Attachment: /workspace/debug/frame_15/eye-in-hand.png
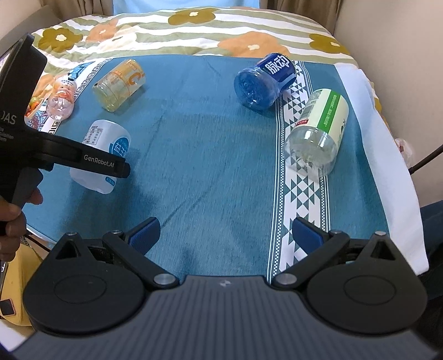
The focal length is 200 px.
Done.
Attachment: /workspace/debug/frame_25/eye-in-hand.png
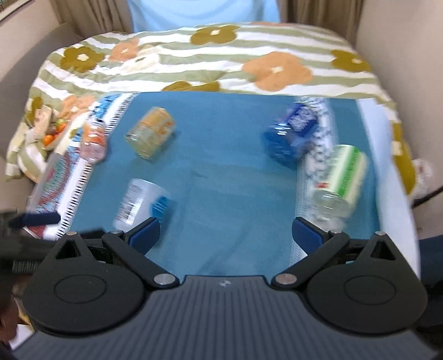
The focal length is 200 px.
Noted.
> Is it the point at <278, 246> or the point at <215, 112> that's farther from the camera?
the point at <215, 112>
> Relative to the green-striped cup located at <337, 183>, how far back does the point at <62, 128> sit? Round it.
around 51 cm
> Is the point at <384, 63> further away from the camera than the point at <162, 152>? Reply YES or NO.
YES
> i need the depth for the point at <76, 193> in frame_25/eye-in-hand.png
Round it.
around 34 cm
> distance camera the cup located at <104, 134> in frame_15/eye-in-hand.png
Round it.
around 21 cm
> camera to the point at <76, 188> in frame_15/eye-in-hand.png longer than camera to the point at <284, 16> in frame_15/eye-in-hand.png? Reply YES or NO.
NO
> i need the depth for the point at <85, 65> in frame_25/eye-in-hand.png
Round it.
around 94 cm
